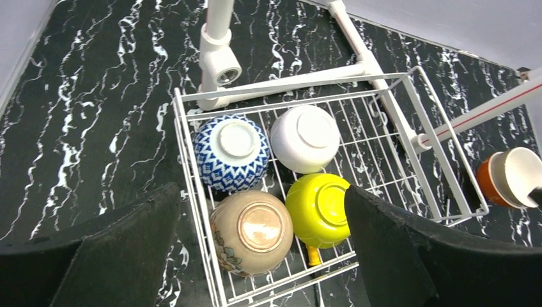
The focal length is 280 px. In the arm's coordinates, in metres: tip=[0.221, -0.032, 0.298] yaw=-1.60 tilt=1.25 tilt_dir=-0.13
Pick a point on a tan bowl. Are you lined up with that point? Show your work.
Tan bowl: pixel (251, 231)
Where the gripper would land if lowered straight down: (214, 227)
Offset right in the picture ≈ 0.040 m
Offset up in the picture ≈ -0.006 m
Picture right, in the arm's axes = (cos(yaw), sin(yaw)) = (cos(-1.60), sin(-1.60)) = (-0.029, -1.000)
Picture up, in the arm's axes = (-sin(yaw), cos(yaw)) = (1.000, -0.029)
Move = offset right × picture right + offset up × picture up = 0.040 × (-0.029, -1.000) + (-0.006) × (1.000, -0.029) = (-0.007, -0.040) m
Goal = tip + move = (0.221, -0.032) + (-0.007, -0.040) = (0.214, -0.072) m
Distance to move = √((-0.007)² + (-0.040)²) = 0.041 m
Lined up (within 0.02 m)? 0.041 ≥ 0.02, so no
